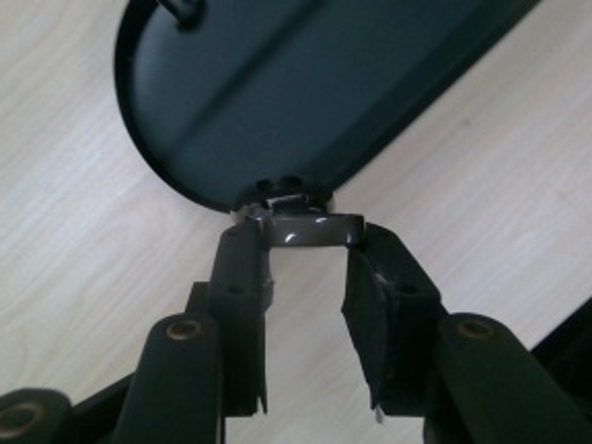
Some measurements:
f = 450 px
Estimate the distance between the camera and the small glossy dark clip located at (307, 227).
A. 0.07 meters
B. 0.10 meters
B
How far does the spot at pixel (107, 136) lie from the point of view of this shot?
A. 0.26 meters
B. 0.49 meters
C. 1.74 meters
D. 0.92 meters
A
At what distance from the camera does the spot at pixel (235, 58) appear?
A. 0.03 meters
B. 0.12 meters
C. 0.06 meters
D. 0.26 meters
D
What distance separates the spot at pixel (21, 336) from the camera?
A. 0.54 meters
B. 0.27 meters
B
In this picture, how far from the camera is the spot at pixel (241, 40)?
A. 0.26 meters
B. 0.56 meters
A
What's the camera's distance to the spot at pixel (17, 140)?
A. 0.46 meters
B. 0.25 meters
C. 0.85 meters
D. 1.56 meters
B
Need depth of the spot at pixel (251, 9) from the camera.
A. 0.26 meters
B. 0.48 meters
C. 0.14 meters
A
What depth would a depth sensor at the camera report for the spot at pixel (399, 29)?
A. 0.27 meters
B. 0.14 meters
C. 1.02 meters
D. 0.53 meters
A
